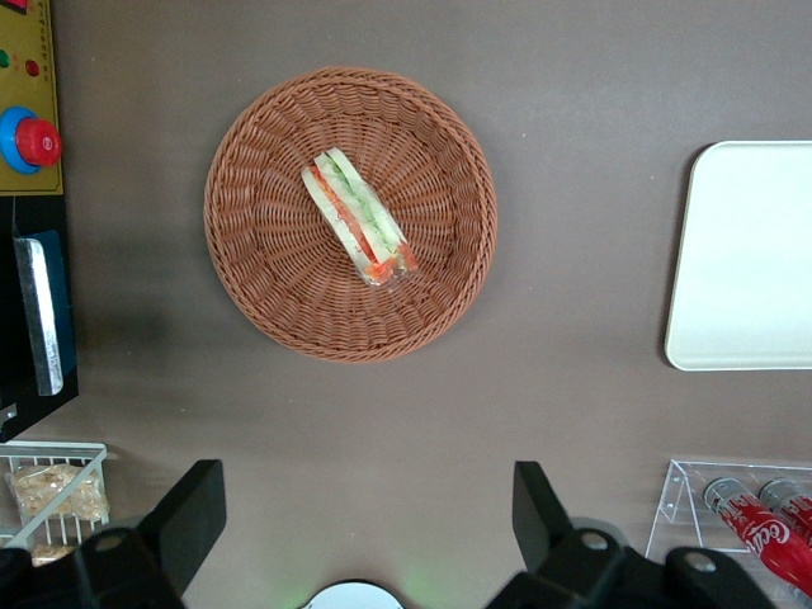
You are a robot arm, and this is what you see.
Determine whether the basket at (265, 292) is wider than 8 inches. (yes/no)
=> Yes
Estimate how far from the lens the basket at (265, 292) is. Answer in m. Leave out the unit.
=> 0.538
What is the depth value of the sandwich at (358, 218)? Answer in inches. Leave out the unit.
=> 17.6
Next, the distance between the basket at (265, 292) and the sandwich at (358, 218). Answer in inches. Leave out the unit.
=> 6.1
